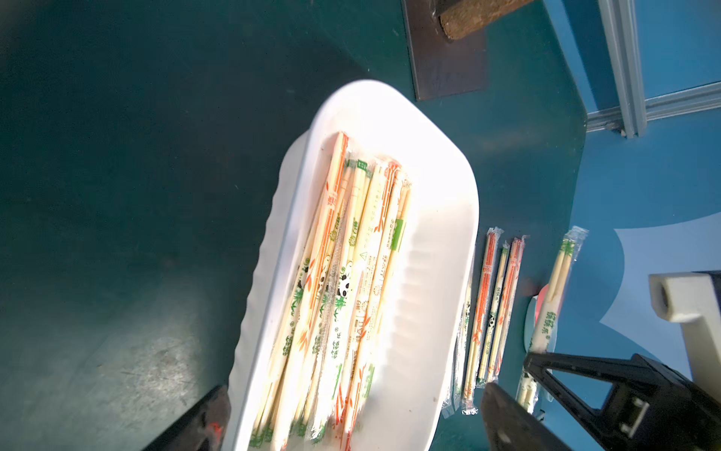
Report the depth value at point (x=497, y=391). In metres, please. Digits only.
0.082
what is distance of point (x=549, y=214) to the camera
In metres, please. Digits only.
0.503
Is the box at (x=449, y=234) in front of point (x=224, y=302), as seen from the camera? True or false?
false
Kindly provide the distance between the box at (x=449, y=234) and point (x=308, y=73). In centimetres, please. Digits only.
15.7
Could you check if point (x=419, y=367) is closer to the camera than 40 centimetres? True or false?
true
